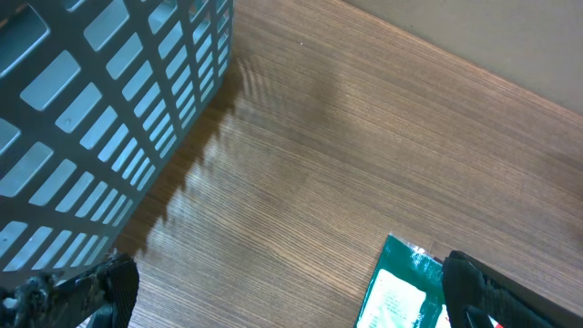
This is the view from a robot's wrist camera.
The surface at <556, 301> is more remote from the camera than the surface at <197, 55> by 9 cm.
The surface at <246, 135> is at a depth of 36 cm.
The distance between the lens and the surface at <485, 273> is 8 cm.
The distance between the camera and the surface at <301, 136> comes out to 37 cm.
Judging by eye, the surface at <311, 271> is 31 cm from the camera.
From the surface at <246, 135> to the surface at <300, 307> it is 20 cm.
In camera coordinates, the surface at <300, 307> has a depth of 30 cm.
